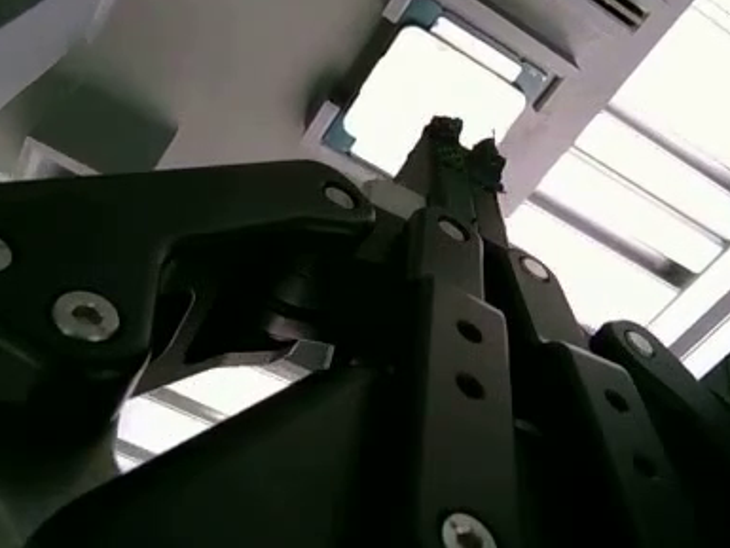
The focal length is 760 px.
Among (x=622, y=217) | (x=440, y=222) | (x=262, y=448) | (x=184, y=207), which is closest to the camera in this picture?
(x=262, y=448)

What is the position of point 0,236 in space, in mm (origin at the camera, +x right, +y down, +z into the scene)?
(-38, -4, 79)

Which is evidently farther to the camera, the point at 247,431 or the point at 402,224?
the point at 402,224

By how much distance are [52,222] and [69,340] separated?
0.061 ft

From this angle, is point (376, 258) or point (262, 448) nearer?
point (262, 448)

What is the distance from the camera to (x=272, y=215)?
0.104 metres

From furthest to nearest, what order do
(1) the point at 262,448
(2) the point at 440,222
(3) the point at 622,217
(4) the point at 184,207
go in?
(3) the point at 622,217, (2) the point at 440,222, (4) the point at 184,207, (1) the point at 262,448

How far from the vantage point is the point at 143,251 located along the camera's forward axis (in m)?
0.087

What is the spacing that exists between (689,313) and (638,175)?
6.5 cm

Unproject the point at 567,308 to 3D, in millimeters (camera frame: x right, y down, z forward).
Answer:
(33, 6, 123)

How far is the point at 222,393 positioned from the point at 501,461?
254 millimetres

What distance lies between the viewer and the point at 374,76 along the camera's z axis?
0.212m

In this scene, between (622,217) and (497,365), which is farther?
(622,217)

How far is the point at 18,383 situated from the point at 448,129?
11.7 centimetres

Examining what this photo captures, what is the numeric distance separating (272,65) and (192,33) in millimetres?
25

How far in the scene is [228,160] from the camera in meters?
0.246

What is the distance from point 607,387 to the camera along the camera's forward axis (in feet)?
0.316

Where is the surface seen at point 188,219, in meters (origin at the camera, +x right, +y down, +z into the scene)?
(-0.022, -0.007, 0.096)

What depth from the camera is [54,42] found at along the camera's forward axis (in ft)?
0.628

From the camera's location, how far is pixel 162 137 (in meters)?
0.236

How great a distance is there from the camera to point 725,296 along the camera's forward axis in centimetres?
27.7

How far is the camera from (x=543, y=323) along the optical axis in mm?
112

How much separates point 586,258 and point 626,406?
0.184 meters
